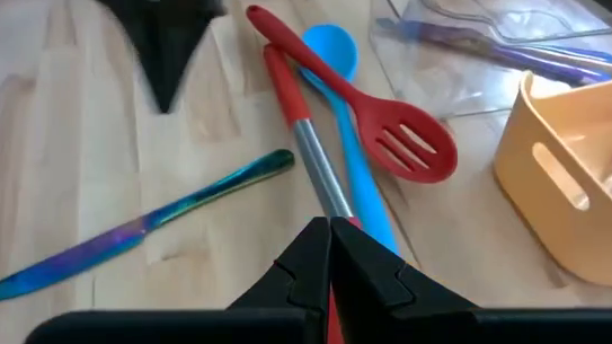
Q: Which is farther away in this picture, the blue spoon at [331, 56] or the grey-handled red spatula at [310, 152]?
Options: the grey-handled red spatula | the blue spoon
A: the blue spoon
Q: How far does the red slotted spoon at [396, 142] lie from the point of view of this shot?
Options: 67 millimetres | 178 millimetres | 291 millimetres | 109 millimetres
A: 291 millimetres
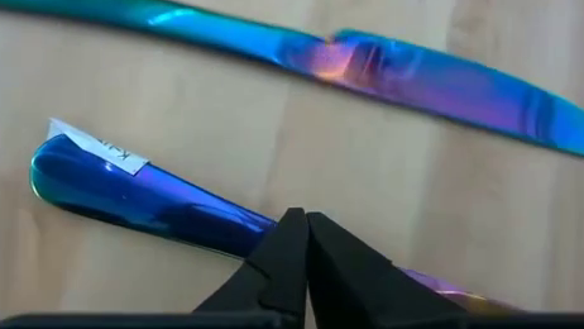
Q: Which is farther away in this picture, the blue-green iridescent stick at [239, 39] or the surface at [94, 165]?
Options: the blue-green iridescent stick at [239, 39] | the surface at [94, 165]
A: the blue-green iridescent stick at [239, 39]
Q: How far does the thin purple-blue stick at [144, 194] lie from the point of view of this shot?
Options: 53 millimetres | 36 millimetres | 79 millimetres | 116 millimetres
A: 116 millimetres
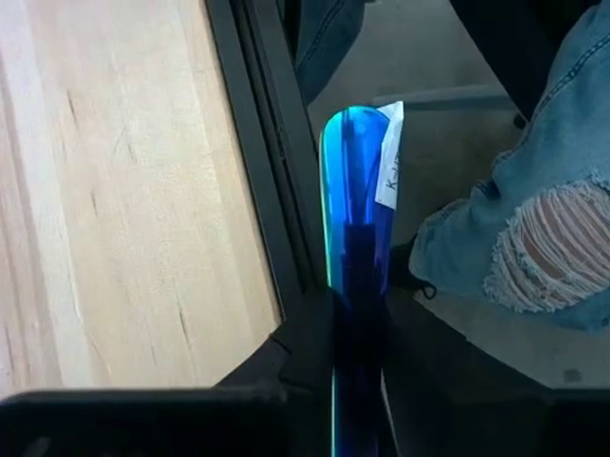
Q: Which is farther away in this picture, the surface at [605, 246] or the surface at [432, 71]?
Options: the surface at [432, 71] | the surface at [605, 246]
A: the surface at [432, 71]
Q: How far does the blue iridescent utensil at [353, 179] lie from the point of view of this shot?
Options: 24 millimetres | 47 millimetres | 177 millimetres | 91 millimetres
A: 91 millimetres
